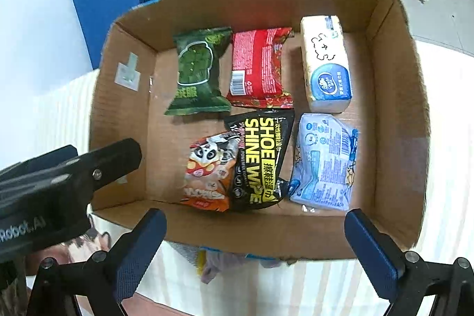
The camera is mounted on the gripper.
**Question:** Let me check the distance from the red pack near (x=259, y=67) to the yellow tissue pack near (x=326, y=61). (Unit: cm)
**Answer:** 7.8 cm

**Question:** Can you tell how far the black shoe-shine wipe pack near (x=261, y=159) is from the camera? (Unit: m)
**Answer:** 0.234 m

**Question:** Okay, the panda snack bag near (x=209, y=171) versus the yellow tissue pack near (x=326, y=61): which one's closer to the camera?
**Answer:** the yellow tissue pack

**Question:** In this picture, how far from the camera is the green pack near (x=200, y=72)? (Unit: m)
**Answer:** 0.227 m

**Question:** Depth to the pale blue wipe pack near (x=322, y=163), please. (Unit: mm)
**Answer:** 197 mm

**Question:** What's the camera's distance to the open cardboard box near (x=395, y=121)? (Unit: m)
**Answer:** 0.177 m

